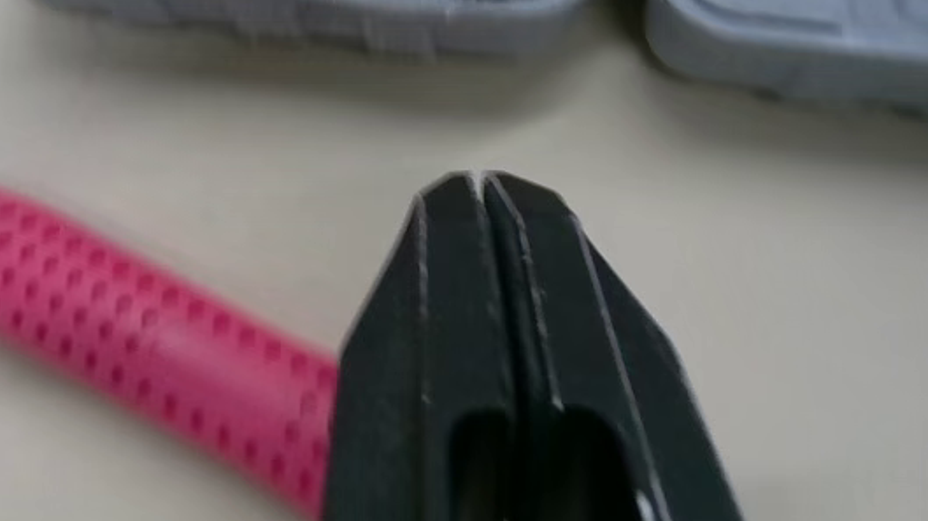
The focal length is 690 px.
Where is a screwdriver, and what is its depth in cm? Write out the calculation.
Pixel: (235, 386)
Edges: (83, 380), (150, 263)
Size in the image = sqrt((150 - 83)**2 + (380 - 263)**2) = 135 px
True size ~ 2.0 cm
Depth = focal length * true size / size in the image = 690 * 2.0 / 135 = 10.2 cm
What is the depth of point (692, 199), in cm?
10.9
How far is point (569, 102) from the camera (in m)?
0.118
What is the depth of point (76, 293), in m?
0.103
